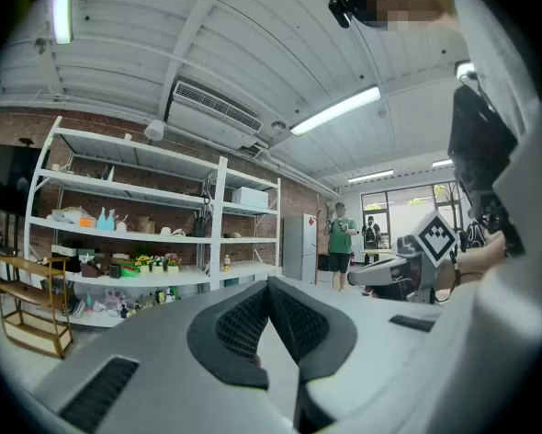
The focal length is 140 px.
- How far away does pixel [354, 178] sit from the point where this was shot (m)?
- 3.56 m
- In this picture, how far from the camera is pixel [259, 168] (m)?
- 2.84 m
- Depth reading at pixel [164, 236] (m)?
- 1.10 m
